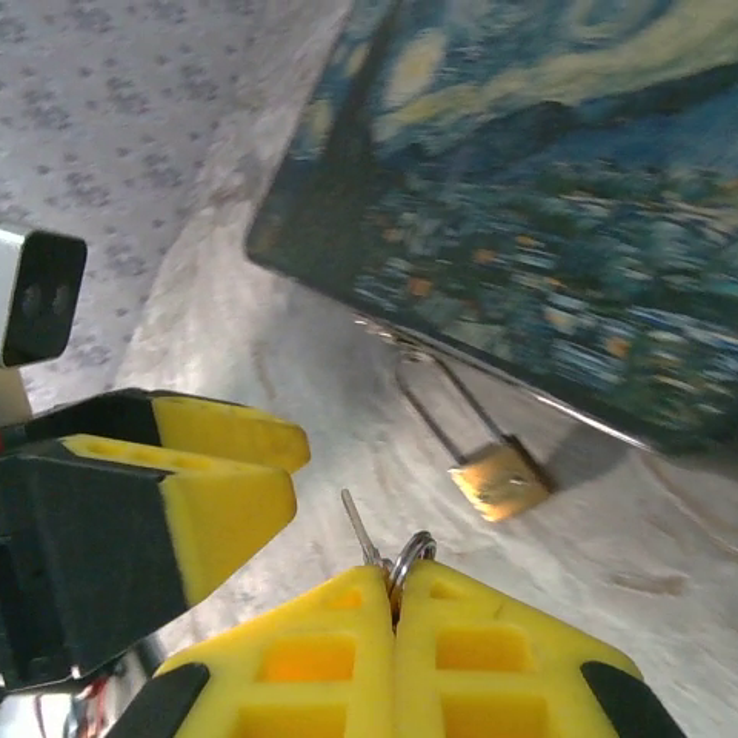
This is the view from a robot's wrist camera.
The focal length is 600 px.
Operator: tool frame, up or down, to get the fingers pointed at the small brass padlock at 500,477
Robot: It's down.
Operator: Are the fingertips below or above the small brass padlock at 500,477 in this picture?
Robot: In the picture, the fingertips are below the small brass padlock at 500,477.
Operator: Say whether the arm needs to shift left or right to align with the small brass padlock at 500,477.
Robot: The answer is right.
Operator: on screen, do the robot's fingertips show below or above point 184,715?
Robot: In the picture, the robot's fingertips are above point 184,715.
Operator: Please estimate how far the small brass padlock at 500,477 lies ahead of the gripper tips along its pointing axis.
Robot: About 10.8 centimeters along the axis.
